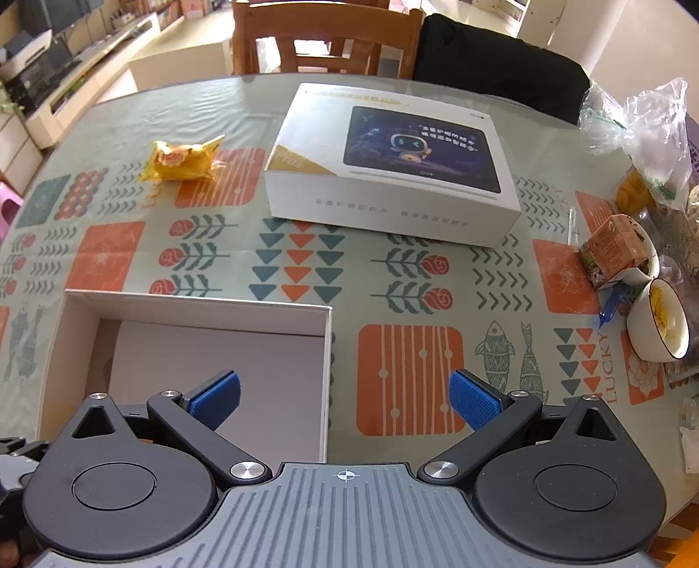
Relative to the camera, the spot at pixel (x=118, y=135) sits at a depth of 403mm.
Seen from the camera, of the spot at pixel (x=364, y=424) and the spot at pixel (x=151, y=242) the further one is the spot at pixel (x=151, y=242).
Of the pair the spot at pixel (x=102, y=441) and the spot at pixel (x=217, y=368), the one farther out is the spot at pixel (x=217, y=368).
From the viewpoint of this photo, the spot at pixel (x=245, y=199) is 352mm away.
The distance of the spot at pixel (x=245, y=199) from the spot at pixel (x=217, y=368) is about 197mm.
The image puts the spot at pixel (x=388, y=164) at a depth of 291mm.
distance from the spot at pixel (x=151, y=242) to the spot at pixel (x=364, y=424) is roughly 298mm
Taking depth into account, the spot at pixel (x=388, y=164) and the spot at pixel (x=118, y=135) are 467mm apart.
